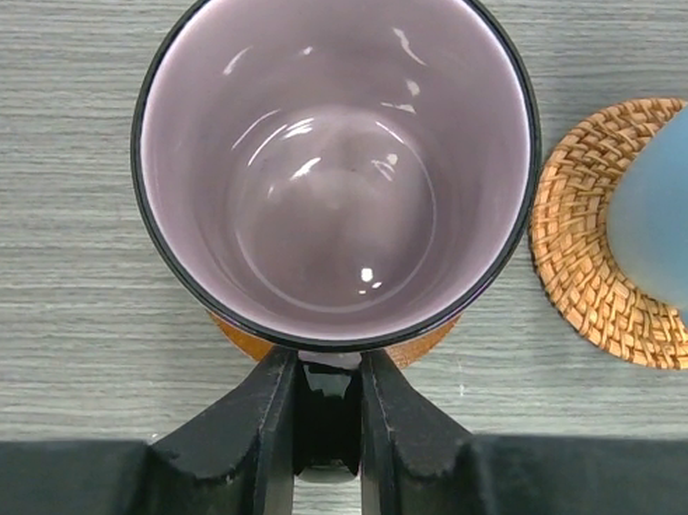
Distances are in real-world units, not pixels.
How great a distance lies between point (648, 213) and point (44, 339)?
0.216 metres

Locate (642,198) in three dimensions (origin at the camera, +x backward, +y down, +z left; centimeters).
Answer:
(-17.7, -1.9, -9.5)

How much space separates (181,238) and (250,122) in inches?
1.74

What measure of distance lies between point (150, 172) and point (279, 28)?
4.9cm

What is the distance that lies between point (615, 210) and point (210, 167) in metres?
0.142

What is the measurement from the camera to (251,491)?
0.068 m

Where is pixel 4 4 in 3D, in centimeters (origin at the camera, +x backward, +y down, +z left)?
(-22.2, -10.2, 13.6)

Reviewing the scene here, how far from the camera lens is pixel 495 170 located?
0.432 feet

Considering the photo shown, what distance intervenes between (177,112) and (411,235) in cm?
7.1

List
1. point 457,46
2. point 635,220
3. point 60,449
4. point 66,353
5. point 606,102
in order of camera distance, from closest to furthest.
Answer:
point 60,449 → point 457,46 → point 635,220 → point 66,353 → point 606,102

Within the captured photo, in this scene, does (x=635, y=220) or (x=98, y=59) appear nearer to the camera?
(x=635, y=220)

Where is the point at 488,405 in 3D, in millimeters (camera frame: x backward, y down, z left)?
(-206, 56, -55)

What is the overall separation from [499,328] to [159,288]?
0.131 metres

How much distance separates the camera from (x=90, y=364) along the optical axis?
0.202 metres

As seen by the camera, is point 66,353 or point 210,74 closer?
point 210,74

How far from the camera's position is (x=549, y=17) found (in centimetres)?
23.0

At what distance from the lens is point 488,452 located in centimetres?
3.8

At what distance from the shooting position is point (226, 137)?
146 millimetres

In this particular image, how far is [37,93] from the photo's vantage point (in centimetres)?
21.7

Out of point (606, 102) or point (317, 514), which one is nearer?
point (317, 514)

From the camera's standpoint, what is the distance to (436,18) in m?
0.129

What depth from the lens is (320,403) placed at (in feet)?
0.406

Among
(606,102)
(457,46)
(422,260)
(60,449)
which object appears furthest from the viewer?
(606,102)
